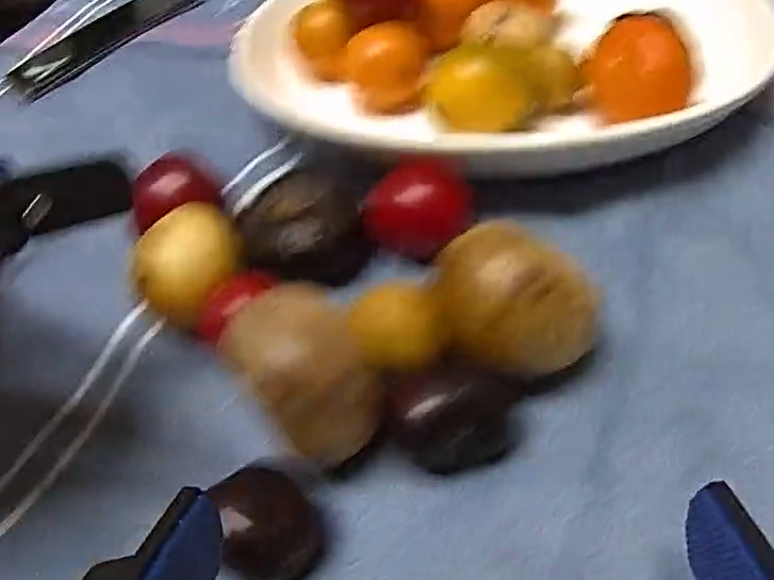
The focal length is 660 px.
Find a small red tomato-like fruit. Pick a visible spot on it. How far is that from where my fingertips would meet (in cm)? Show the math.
Where the fingertips would meet: pixel (464, 497), depth: about 12.9 cm
Small red tomato-like fruit: pixel (416, 210), depth: about 19.9 cm
Forward = object depth - fingertip depth = 19.9 - 12.9 = 7.0 cm
Right of the fingertips: about -1.4 cm
Down from the fingertips: about -6.9 cm
Total distance = sqrt(forward^2 + right^2 + down^2) = sqrt(7.0^2 + (-1.4)^2 + (-6.9)^2) = 9.9 cm
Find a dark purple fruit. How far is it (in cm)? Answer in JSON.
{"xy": [275, 532], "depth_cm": 13.1}
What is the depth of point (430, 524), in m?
0.151
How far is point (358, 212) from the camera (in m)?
0.207
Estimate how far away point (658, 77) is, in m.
0.214
